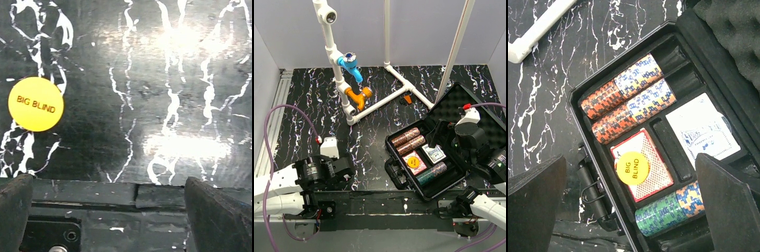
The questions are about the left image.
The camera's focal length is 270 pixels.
Report the depth value at the yellow disc near [36, 104]. (in mm) 236 mm
100 mm of clearance, enough for the yellow disc near [36, 104]? True or false? True
